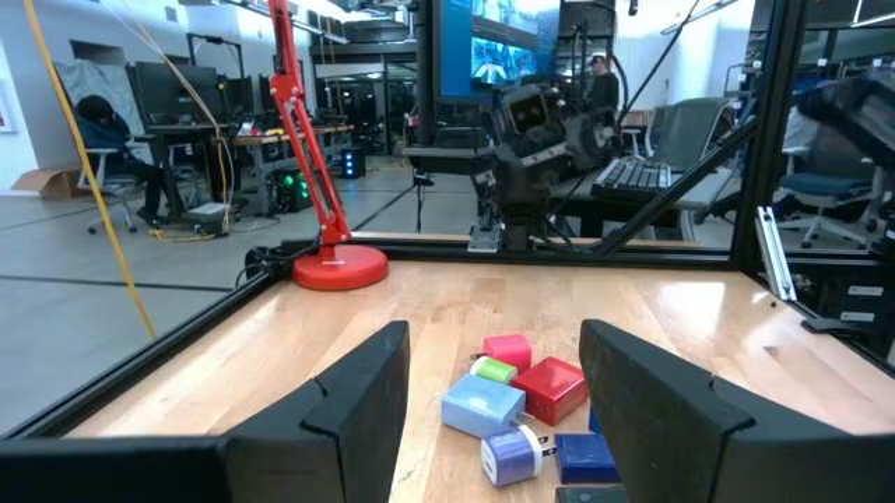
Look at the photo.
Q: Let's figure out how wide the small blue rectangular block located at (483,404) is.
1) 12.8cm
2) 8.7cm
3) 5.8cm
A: 3)
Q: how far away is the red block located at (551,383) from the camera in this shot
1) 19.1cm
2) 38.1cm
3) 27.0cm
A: 2)
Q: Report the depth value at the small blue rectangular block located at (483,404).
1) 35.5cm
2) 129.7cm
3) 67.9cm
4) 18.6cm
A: 1)
